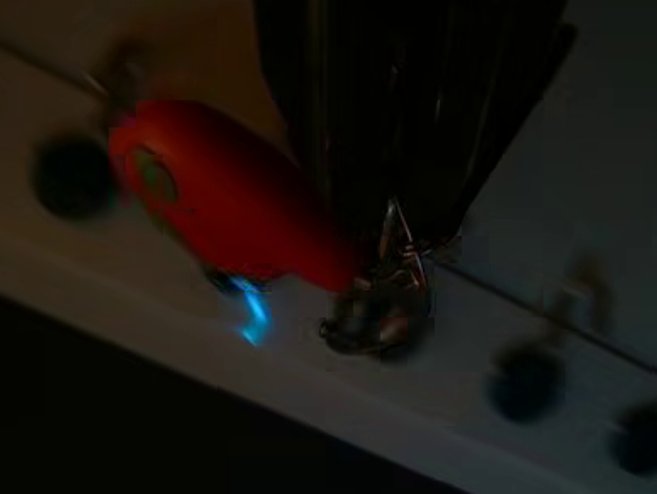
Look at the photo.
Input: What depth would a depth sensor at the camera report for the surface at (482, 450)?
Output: 166 mm
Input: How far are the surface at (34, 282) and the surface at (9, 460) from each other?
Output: 45 mm
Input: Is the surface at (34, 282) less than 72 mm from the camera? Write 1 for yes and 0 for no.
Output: 0
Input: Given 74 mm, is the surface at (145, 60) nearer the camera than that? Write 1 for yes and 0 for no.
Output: 0
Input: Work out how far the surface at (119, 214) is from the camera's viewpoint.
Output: 149 mm
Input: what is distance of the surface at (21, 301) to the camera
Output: 151 mm
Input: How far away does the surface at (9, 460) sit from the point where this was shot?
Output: 157 mm
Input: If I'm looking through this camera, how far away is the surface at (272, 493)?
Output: 163 mm
